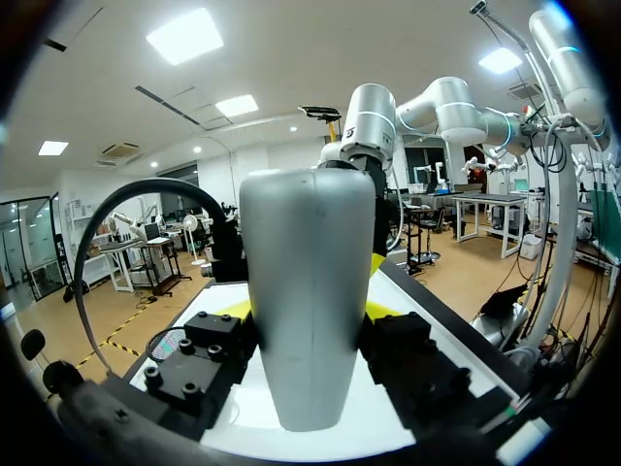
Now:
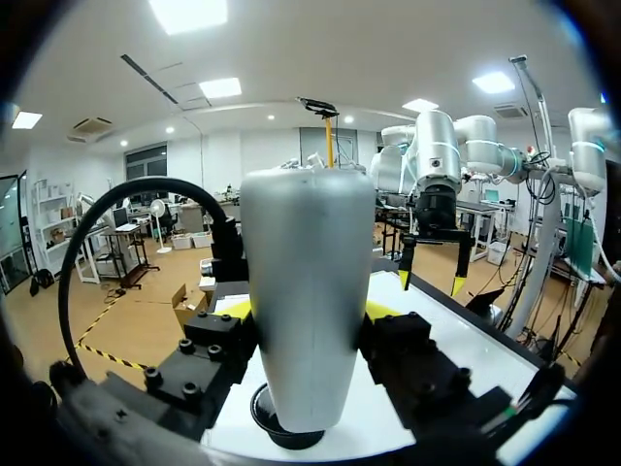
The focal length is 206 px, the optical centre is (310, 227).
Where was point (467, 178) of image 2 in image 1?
[491, 168]
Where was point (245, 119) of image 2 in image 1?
[269, 133]
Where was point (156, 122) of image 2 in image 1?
[182, 143]
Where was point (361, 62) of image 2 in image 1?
[365, 63]
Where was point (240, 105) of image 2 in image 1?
[260, 120]
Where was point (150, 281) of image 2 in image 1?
[181, 289]
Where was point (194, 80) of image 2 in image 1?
[210, 101]
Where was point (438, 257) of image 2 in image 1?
[466, 256]
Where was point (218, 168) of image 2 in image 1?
hidden
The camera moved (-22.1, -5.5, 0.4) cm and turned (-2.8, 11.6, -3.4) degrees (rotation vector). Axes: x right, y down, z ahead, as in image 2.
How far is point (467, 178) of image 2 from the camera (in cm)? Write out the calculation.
Match in image 1: (491, 168)
Lens distortion: too large to triangulate
Depth ≈ 251.5 cm
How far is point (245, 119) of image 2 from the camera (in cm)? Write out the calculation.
Match in image 1: (269, 133)
Lens distortion: too large to triangulate
Depth ≈ 394.2 cm
